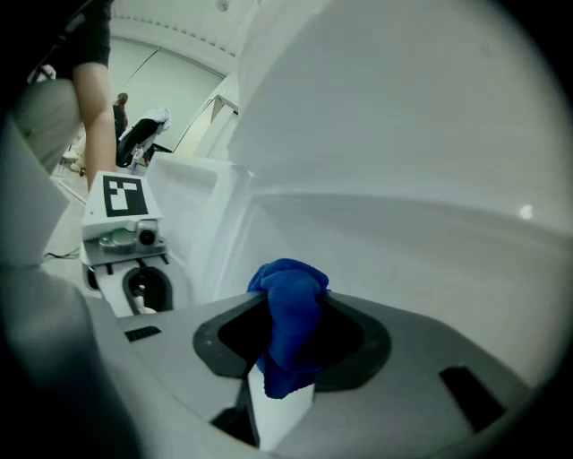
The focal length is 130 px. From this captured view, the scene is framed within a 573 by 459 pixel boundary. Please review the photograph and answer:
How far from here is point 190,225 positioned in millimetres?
208

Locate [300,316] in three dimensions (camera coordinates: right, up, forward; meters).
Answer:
(0.008, -0.058, 0.079)

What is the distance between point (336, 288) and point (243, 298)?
0.559ft

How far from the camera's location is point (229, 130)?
0.493 meters

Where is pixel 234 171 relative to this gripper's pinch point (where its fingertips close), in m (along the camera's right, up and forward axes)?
(-0.060, 0.121, 0.049)

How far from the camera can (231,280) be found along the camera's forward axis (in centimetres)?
15.8

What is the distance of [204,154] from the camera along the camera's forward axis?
45.8 cm

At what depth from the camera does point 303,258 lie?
0.195 metres

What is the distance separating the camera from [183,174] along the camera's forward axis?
21.4 centimetres

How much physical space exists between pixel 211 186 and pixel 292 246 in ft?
0.512

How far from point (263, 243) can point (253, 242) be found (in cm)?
1.3

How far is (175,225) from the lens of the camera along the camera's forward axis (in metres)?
0.221

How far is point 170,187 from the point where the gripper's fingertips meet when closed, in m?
0.313

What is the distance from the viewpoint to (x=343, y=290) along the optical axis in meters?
0.192

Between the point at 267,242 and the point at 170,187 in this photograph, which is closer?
the point at 267,242

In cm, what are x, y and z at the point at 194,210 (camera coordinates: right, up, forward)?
(-16.3, 2.8, 20.9)

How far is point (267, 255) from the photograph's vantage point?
173mm

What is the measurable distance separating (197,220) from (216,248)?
0.299ft

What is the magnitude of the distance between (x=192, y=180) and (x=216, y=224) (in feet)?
0.436

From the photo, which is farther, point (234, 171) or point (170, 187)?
point (170, 187)

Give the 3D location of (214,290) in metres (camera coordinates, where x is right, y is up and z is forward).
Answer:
(-0.096, -0.084, 0.154)

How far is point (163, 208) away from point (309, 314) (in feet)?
1.132
